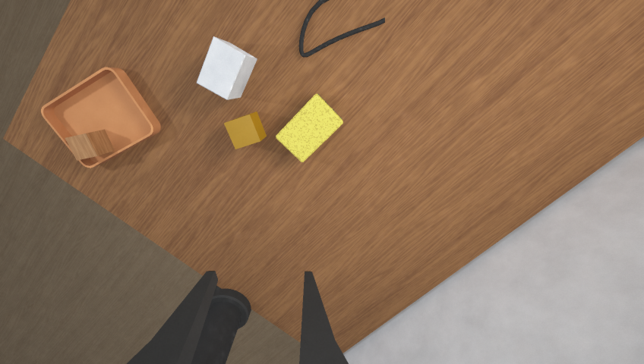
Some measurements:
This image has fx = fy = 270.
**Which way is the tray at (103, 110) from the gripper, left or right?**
The tray at (103, 110)? left.

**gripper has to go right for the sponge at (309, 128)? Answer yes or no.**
Yes.

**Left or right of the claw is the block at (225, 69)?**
Should be left.

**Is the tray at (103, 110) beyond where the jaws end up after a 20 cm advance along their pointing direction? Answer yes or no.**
Yes.

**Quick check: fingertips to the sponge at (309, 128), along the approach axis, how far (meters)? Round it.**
Around 0.29 m to go.

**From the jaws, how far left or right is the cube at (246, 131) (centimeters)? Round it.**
Roughly 8 cm to the left for the cube at (246, 131).

